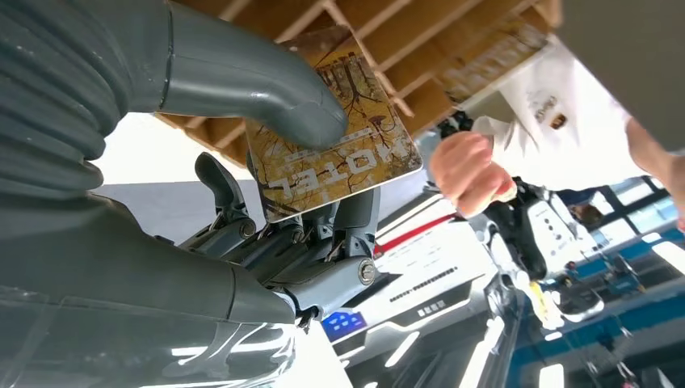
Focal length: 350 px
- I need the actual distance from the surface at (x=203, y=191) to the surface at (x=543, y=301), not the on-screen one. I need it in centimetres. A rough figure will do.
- 213 cm.
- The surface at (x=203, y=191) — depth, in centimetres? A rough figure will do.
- 231 cm.
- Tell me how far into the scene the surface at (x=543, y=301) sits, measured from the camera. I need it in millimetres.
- 1836 mm.
